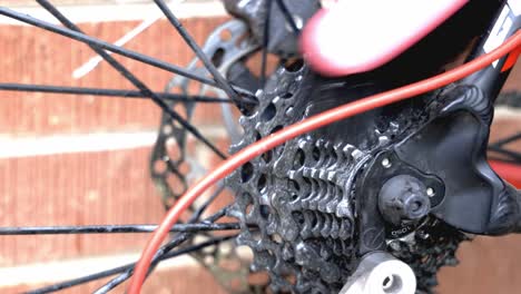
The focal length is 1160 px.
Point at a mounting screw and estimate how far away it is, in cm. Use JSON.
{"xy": [403, 199], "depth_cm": 39.2}
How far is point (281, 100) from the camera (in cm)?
42.7
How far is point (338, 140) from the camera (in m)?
0.428
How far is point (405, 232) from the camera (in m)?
0.420
